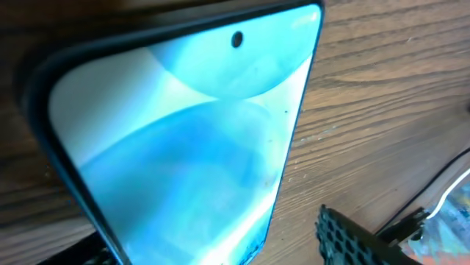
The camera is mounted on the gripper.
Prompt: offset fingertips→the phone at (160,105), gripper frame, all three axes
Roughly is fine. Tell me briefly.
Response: Shift 2 cm to the left, 5 cm up and 2 cm back.

